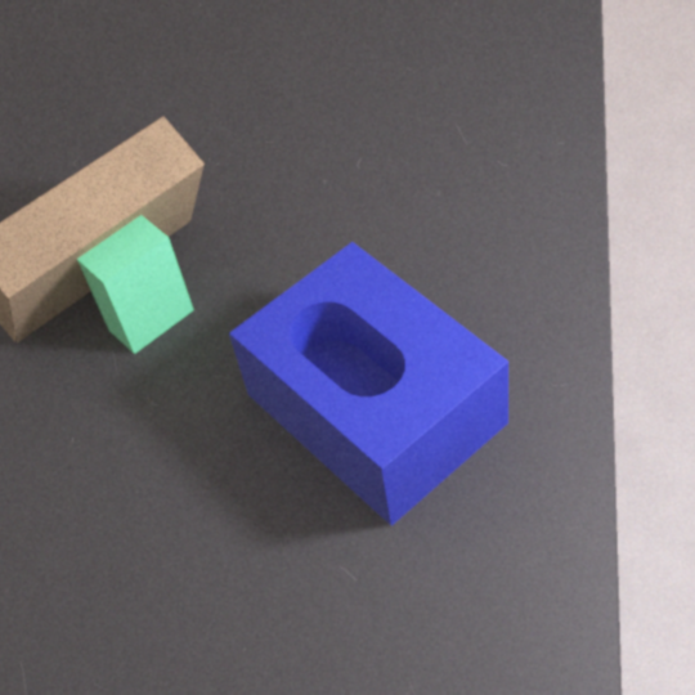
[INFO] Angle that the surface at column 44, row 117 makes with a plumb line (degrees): 90
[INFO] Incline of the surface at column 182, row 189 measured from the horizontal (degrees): 63
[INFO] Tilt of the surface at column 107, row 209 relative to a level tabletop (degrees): 28
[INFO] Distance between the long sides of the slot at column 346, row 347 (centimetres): 5
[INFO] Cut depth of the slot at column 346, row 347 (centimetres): 4
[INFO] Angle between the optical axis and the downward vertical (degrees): 37
